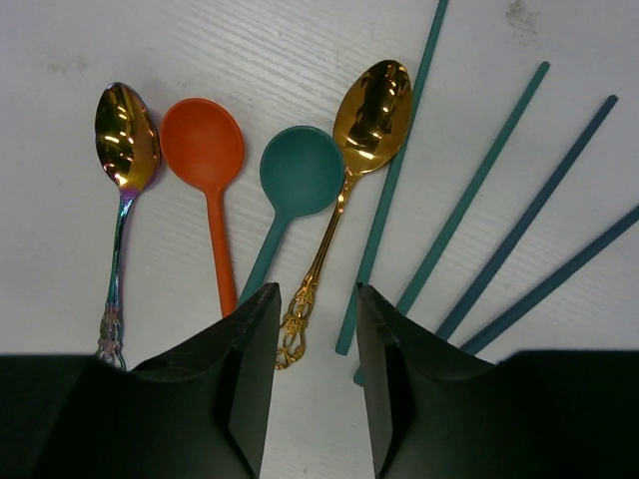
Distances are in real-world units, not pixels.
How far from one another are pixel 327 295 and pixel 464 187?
0.294ft

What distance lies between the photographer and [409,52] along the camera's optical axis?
0.193 metres

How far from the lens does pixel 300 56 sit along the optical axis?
195 millimetres

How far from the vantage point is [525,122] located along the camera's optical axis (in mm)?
194

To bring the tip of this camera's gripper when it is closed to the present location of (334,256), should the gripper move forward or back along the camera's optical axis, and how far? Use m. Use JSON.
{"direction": "forward", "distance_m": 0.056}

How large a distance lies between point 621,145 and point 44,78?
0.967 feet

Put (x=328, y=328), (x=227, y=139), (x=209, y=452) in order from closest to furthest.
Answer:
1. (x=209, y=452)
2. (x=227, y=139)
3. (x=328, y=328)

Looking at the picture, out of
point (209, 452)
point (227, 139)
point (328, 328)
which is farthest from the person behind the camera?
point (328, 328)

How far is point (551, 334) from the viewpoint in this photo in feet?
0.673

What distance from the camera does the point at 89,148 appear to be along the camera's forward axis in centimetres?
20.4

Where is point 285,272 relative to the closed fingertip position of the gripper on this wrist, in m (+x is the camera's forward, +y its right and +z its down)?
(0.058, -0.016, -0.002)

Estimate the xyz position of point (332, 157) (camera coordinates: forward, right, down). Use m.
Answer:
(0.186, 0.008, -0.038)

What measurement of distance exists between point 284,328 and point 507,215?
0.130 meters

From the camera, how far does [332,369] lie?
0.212 m

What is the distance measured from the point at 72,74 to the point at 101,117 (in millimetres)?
41

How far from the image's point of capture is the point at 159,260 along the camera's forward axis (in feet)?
0.686

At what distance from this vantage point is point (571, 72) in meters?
0.191

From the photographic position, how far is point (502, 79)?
0.192 metres

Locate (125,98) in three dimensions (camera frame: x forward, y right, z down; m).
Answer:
(0.179, -0.088, -0.064)

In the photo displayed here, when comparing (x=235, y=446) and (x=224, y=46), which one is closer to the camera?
(x=235, y=446)

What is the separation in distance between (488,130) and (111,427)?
0.203m

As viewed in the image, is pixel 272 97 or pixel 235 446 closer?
pixel 235 446

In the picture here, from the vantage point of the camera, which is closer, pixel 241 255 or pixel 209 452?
pixel 209 452

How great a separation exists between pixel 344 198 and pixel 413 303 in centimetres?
6.6

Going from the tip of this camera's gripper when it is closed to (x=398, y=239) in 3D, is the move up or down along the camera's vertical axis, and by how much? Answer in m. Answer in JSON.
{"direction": "up", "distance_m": 0.020}

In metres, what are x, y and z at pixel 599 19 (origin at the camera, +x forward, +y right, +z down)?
(0.187, 0.137, -0.105)

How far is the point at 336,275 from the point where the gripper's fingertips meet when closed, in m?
0.059
